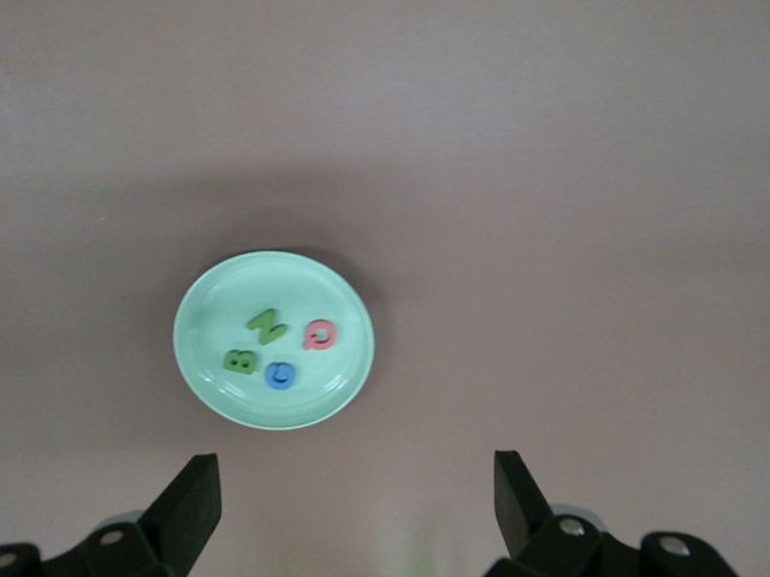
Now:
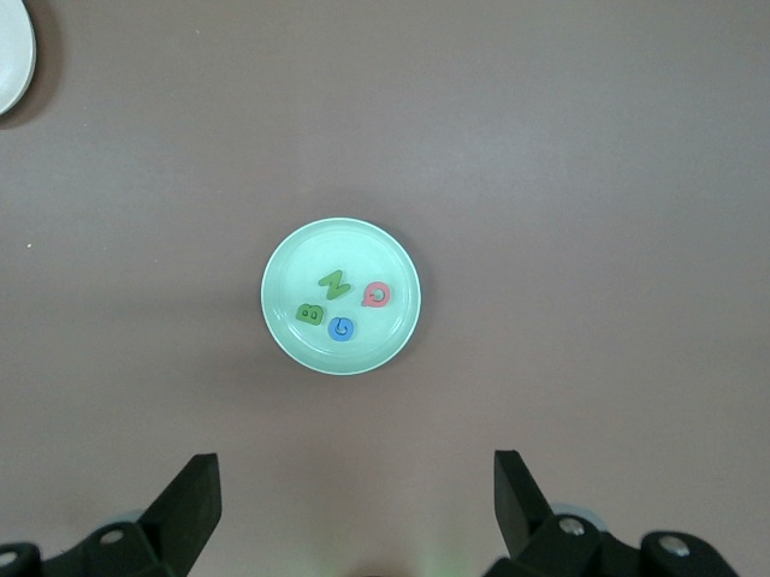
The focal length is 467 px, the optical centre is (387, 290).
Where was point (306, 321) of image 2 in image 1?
[236, 371]
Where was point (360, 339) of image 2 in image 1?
[305, 385]
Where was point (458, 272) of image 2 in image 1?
[417, 299]
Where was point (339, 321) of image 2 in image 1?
[277, 367]
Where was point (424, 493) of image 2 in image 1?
[393, 530]
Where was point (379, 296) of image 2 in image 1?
[323, 335]
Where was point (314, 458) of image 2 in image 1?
[268, 510]
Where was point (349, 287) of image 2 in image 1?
[285, 328]
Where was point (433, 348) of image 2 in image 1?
[393, 385]
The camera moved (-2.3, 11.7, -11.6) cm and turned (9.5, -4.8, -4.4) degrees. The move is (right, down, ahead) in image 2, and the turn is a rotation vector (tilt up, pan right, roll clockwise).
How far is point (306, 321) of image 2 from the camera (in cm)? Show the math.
Same point in image 1: (236, 371)
Lens distortion: small
Without the rotation = (236, 371) rotated by (-9.5, 4.8, 4.4) degrees = (264, 440)
Shift in y = 440 - 321 = 119 px
Pixels from centre = 440 - 290 = 150 px
Depth = (focal length × move down - pixels from centre × move ahead) / shift = (467 × 11.7 - 150 × (-11.6)) / 119 = (5463.9 - (-1740)) / 119 = 7203.9 / 119 = 60.5 cm
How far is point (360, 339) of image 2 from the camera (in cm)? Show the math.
Same point in image 1: (305, 385)
Lens distortion: small
Without the rotation = (305, 385) rotated by (-9.5, 4.8, 4.4) degrees = (332, 462)
Shift in y = 462 - 339 = 123 px
Pixels from centre = 462 - 290 = 172 px
Depth = (focal length × move down - pixels from centre × move ahead) / shift = (467 × 11.7 - 172 × (-11.6)) / 123 = (5463.9 - (-1995.2)) / 123 = 7459.1 / 123 = 60.6 cm
